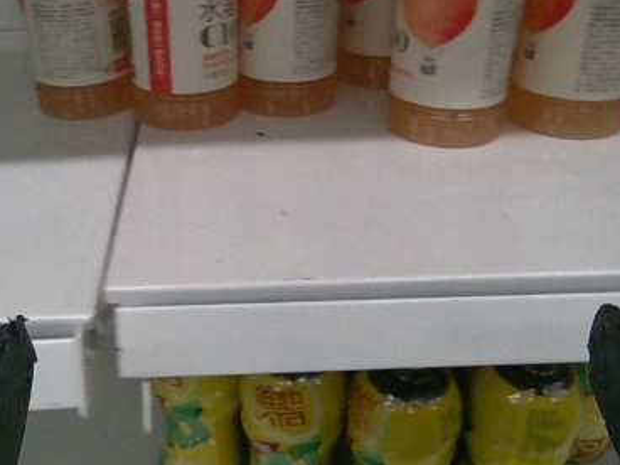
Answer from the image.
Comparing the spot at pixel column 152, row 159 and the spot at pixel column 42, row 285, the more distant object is the spot at pixel column 152, row 159.
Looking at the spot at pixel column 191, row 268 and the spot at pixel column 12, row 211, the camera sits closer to the spot at pixel column 191, row 268.
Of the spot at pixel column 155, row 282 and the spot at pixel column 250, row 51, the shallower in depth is the spot at pixel column 155, row 282.
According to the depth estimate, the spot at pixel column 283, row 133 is 38 centimetres from the camera.
